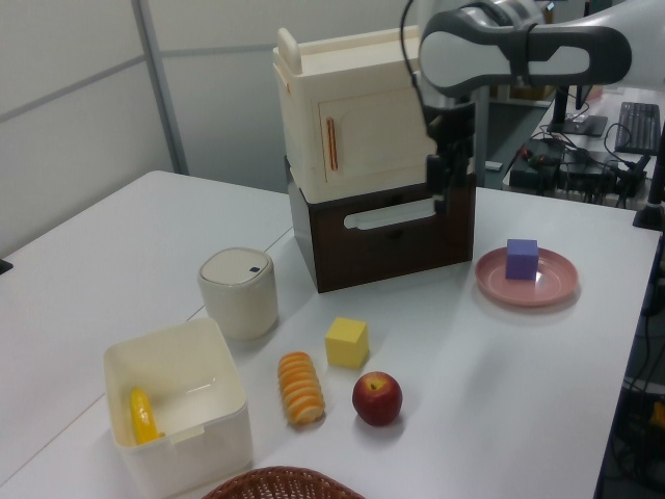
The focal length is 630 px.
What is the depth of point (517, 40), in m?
0.697
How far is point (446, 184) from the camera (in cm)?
96.9
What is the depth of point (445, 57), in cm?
75.6
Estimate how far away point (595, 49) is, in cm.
64.8
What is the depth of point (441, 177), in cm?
94.4
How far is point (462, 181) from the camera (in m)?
1.062
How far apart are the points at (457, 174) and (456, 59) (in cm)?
33.2
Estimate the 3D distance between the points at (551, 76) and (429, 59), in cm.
15.1
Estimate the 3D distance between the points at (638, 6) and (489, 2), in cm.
20.5
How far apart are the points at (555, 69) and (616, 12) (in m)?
0.078
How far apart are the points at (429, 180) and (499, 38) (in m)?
0.281
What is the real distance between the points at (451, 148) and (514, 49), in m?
0.266
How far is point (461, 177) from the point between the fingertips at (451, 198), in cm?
4.7
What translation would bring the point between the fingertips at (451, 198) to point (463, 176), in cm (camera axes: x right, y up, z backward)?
2.4, 3.8, -1.8
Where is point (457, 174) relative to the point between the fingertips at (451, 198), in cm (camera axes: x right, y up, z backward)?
1.4, 4.2, -2.2
